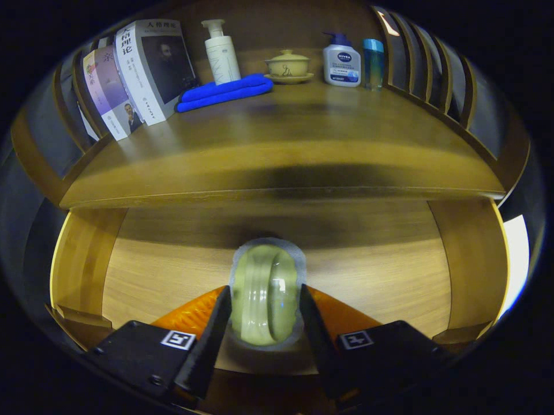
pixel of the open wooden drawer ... x=386, y=277
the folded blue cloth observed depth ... 19.8 centimeters
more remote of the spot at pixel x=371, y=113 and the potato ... not visible
